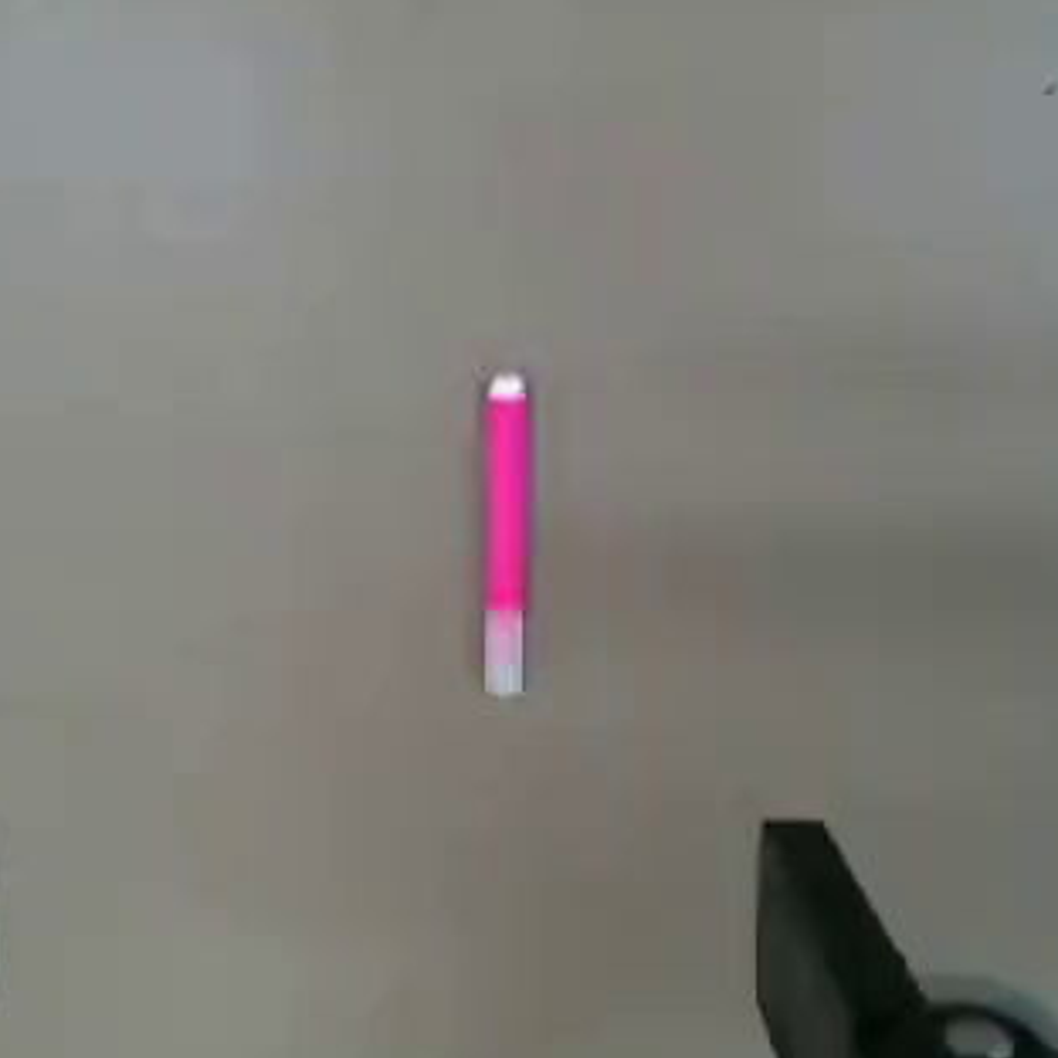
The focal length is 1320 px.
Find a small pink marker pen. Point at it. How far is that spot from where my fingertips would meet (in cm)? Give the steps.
Where the fingertips would meet: pixel (380, 839), depth ≈ 15.6 cm
Small pink marker pen: pixel (506, 418), depth ≈ 53.8 cm
Forward = object depth - fingertip depth = 53.8 - 15.6 = 38.2 cm
Right of the fingertips ≈ 3.1 cm
Down from the fingertips ≈ -4.8 cm
Total distance = sqrt(forward^2 + right^2 + down^2) = sqrt(38.2^2 + 3.1^2 + (-4.8)^2) = 38.6 cm
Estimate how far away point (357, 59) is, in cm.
52.9
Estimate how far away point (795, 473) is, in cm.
54.6
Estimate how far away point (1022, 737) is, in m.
0.56
